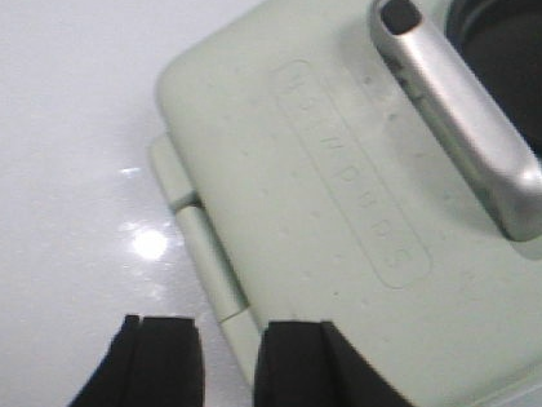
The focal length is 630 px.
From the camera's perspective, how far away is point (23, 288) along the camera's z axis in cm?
45.3

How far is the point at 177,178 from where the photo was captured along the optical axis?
379mm

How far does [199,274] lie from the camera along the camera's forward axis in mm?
368

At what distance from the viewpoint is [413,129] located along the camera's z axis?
1.104ft

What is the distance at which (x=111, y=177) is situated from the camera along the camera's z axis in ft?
1.603

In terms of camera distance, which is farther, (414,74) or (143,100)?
(143,100)

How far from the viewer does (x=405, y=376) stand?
301 mm

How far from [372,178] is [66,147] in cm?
27.8

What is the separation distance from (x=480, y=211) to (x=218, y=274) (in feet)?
0.475

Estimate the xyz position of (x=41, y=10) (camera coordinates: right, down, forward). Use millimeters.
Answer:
(-208, -175, 571)

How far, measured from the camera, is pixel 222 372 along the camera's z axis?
416 millimetres

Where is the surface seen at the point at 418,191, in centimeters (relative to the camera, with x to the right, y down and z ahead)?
(7.5, -0.6, 32.5)

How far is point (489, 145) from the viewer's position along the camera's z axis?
28.6cm

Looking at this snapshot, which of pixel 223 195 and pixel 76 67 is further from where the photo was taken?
pixel 76 67

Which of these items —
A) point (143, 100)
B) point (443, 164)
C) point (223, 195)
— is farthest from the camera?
point (143, 100)

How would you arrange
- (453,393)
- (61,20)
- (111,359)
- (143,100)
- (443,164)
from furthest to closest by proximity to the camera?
(61,20), (143,100), (443,164), (453,393), (111,359)

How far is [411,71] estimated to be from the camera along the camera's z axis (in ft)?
1.012

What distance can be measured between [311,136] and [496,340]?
0.460 ft

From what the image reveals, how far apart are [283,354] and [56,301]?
379mm

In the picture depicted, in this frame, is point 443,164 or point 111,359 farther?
point 443,164

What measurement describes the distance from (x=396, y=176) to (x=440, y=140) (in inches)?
1.12

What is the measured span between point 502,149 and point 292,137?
11.5cm

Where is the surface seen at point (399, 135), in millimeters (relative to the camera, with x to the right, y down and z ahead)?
(67, -36, 338)
